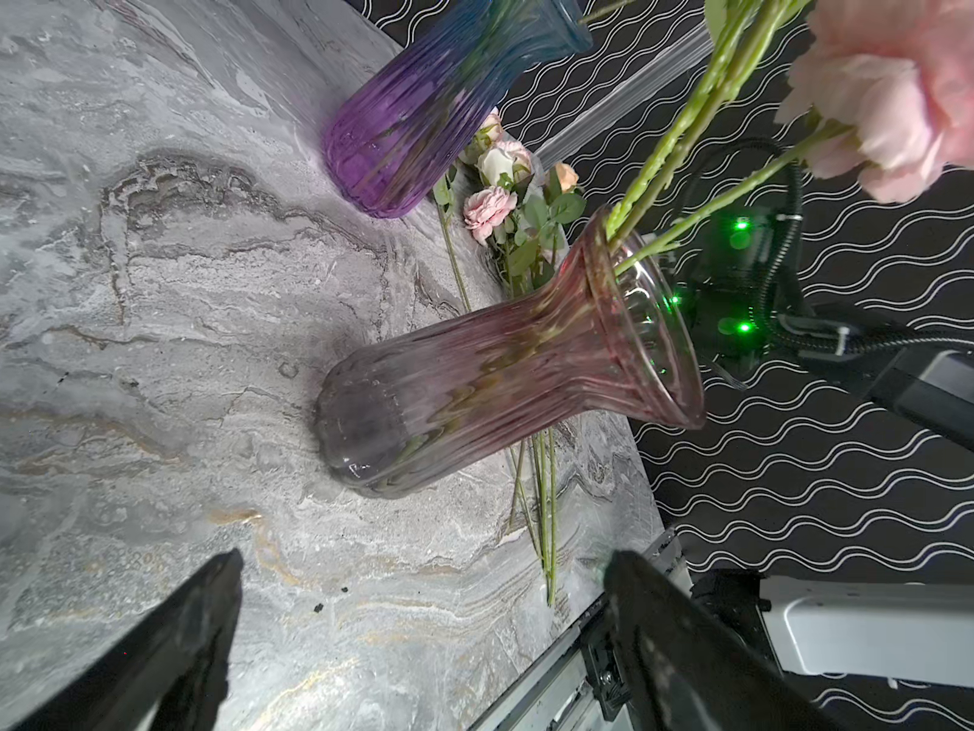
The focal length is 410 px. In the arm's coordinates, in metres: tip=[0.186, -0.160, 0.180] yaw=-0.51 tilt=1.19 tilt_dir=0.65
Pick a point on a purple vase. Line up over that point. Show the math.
Purple vase: at (411, 117)
Where the gripper would land: (187, 596)
Offset right in the image ≈ 0.051 m
Offset up in the image ≈ 0.318 m
Image right, in the arm's axes = (cos(yaw), sin(yaw)) = (cos(-0.51), sin(-0.51)) = (0.873, -0.488)
Image up, in the arm's axes = (-sin(yaw), cos(yaw)) = (0.488, 0.873)
Move = offset right × image right + offset up × image up = 0.051 × (0.873, -0.488) + 0.318 × (0.488, 0.873) = (0.200, 0.253) m
New position = tip + move = (0.186, -0.160) + (0.200, 0.253) = (0.386, 0.093) m
Distance to move = √(0.200² + 0.253²) = 0.323 m
Lined up to begin with (within 0.02 m)? 0.323 ≥ 0.02, so no
